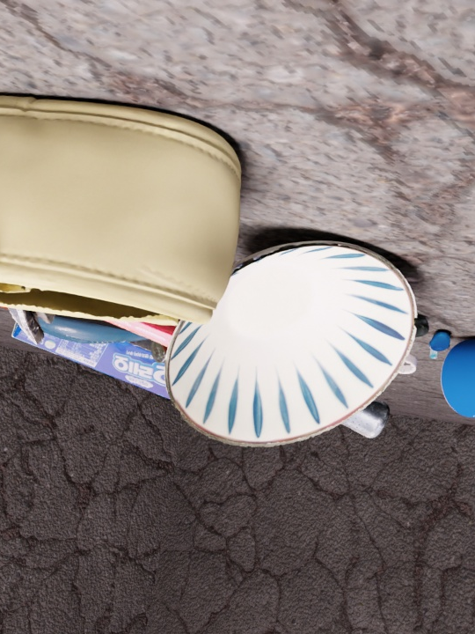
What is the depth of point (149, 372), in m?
0.629
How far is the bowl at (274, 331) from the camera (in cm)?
56.5
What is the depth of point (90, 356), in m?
0.926
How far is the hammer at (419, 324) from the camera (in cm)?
84.3
